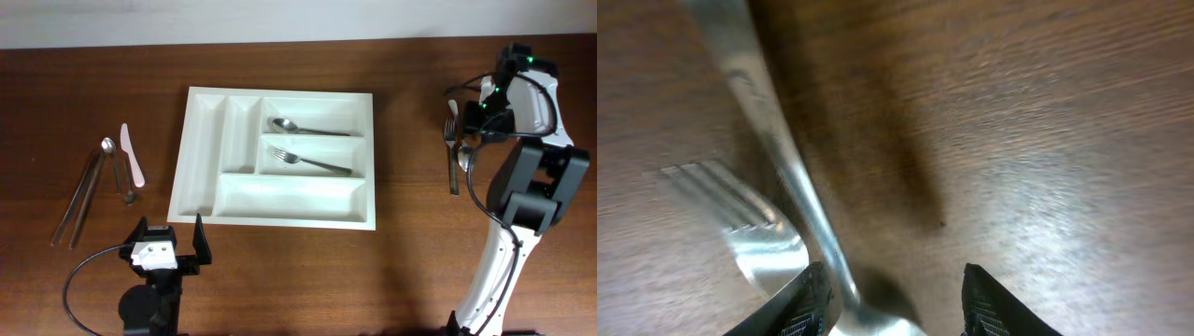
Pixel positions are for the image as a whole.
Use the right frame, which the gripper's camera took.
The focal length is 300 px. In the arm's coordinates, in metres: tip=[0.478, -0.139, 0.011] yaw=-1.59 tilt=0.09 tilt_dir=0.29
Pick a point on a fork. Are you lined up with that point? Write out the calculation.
Fork: at (751, 237)
Spot straight below the gripper: (893, 246)
Offset right in the picture ~ -0.052 m
Offset up in the picture ~ 0.003 m
Picture right, in the arm's axes = (cos(yaw), sin(yaw)) = (cos(-1.59), sin(-1.59)) = (-0.019, -1.000)
Picture up, in the arm's axes = (-sin(yaw), cos(yaw)) = (1.000, -0.019)
Move = offset right * picture right + offset up * picture up = -0.052 * (-0.019, -1.000) + 0.003 * (1.000, -0.019) = (0.004, 0.052) m
Target = tip + move = (0.478, -0.139) + (0.004, 0.052) = (0.482, -0.087) m
Distance to move = sqrt(0.004**2 + 0.052**2) = 0.052 m
Lined up (within 0.02 m)? 0.052 >= 0.02, so no
